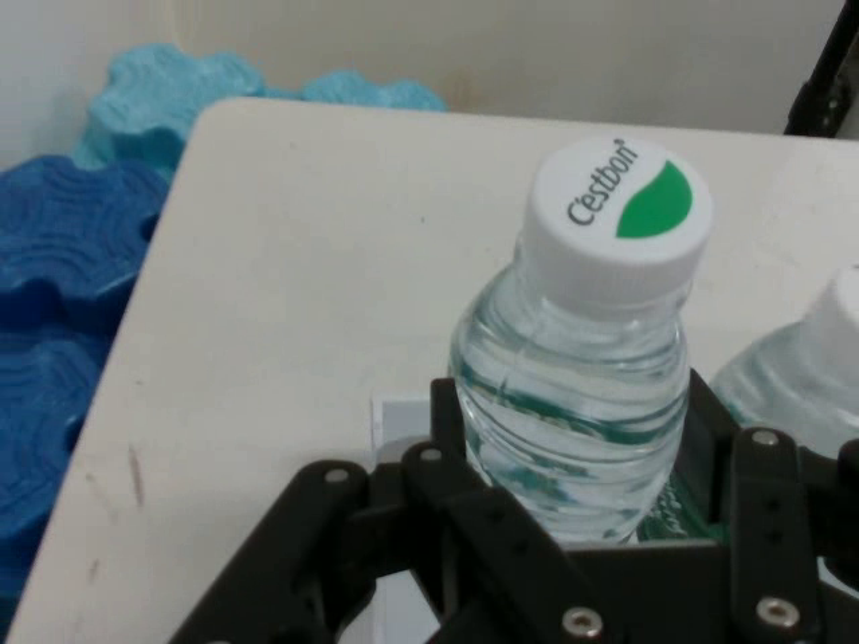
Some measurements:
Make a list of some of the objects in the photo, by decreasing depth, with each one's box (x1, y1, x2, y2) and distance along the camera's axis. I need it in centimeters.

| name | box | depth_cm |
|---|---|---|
| light blue plastic object | [302, 70, 446, 111] | 66.3 |
| light blue plastic object | [72, 44, 266, 176] | 63.0 |
| dark blue plastic object | [0, 157, 168, 335] | 51.2 |
| dark blue plastic object | [0, 334, 101, 609] | 44.5 |

